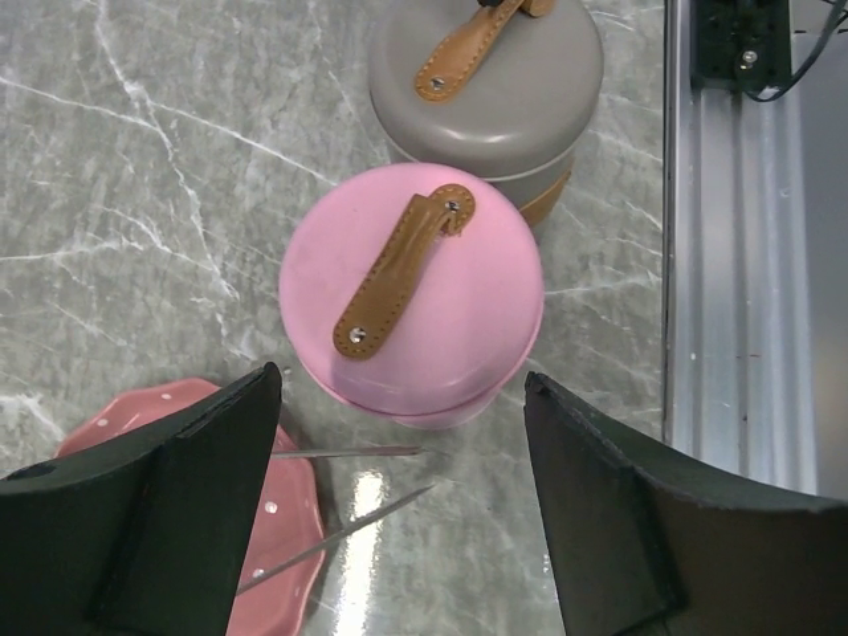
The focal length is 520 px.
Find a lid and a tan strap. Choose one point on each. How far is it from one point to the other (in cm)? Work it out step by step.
Lid: pixel (414, 290), depth ≈ 19.9 cm
Tan strap: pixel (380, 298), depth ≈ 19.6 cm
Offset in the image plane ≈ 1.3 cm
Depth offset = 19.9 - 19.6 = 0.3 cm
Total distance = √(offset in the image plane² + depth offset²) = √(1.3² + 0.3²) = 1.3 cm
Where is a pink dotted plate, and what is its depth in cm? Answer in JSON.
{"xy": [286, 526], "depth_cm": 32.9}
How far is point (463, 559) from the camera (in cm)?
32.7
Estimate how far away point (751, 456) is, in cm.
32.9
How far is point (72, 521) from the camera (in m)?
0.063
